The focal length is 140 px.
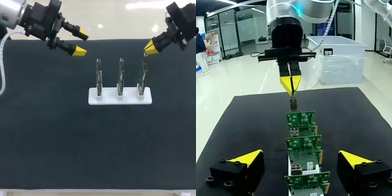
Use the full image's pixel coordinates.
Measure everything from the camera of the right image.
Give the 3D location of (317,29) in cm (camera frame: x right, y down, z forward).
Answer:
(81.8, -253.6, 460.2)

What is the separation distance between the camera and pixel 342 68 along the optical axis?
2.31 m

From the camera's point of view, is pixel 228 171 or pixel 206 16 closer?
pixel 228 171

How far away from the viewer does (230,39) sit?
5.20m

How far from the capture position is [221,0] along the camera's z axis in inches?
136.20

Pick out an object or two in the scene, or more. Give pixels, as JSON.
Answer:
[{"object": "dark module", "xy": [291, 100]}]

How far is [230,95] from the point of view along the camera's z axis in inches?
100.58

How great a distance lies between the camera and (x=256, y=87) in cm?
268.9

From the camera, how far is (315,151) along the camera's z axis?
0.26 meters

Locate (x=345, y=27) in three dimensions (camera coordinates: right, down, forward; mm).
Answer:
(2003, -2845, 4732)

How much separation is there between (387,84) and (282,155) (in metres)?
2.95

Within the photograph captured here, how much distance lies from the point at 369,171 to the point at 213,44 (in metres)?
6.41

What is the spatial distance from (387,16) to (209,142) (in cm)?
91.7

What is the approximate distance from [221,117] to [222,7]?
6.32m

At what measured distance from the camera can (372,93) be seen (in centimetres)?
219.4

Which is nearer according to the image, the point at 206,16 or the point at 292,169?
the point at 292,169

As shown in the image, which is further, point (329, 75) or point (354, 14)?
point (354, 14)

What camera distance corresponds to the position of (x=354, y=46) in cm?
213.8
